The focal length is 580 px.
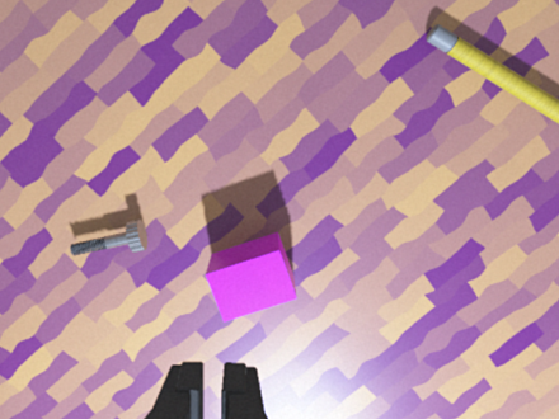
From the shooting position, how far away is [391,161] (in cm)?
35.2

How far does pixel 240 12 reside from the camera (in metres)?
0.328

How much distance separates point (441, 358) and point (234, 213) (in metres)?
0.163

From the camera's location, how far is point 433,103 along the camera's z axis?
0.344 meters

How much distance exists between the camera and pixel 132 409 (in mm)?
390

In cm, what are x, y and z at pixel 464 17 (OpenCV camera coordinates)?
(10.4, -10.9, 33.2)

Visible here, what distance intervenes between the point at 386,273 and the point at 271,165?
0.326ft

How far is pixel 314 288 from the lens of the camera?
37.1cm

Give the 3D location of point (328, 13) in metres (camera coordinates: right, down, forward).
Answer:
(0.028, -0.112, 0.329)

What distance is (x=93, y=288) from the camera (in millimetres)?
368

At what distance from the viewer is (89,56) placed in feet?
1.088

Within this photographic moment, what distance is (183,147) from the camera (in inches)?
13.65
